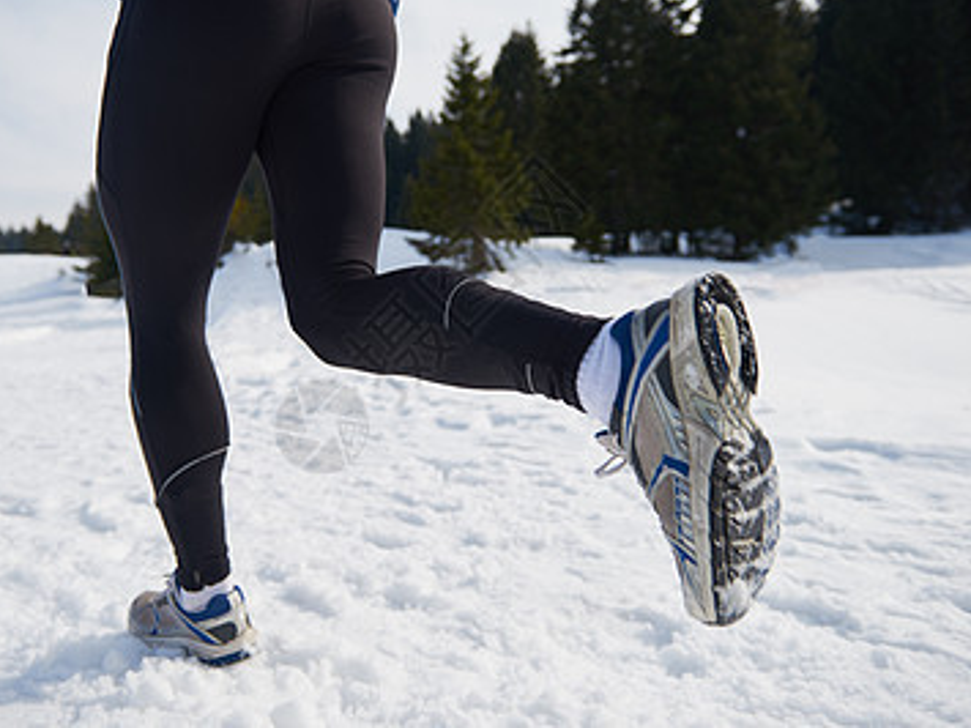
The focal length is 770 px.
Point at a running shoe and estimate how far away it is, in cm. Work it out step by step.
Position in the image: (698, 442)
Opposite edges: (674, 296), (728, 622)
Span in the image = √((728 − 674)² + (622 − 296)²) = 330 px
True span ≈ 33.1 cm
Depth = focal length × true span / span in the image = 770 × 33.1 / 330 = 77.2 cm
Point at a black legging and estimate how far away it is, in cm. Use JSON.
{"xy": [329, 209], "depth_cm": 93.5}
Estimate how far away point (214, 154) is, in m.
0.88
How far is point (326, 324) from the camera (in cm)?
86.8
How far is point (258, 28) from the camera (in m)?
0.84
